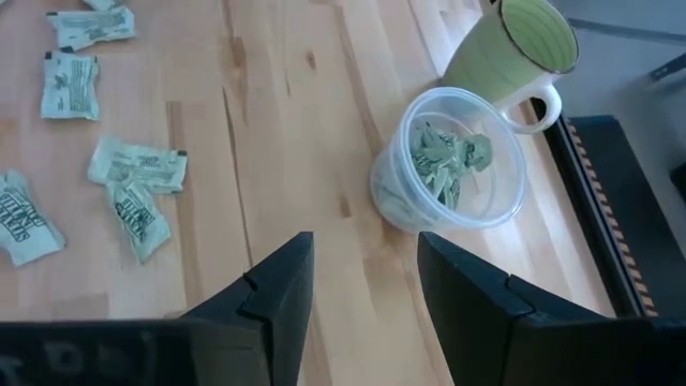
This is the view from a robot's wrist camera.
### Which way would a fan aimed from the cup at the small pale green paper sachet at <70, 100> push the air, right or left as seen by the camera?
left

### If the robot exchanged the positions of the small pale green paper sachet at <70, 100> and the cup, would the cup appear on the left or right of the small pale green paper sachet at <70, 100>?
left

